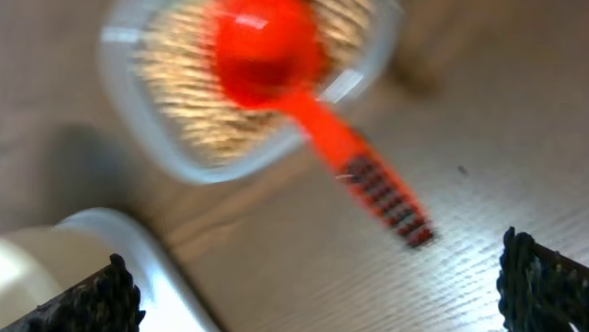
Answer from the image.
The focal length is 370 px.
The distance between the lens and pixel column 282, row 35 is 19cm.
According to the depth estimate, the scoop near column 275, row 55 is 20cm from the camera.
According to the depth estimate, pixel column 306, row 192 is 27cm from the camera.
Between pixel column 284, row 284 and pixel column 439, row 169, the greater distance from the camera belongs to pixel column 284, row 284.
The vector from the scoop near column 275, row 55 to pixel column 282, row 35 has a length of 1cm.
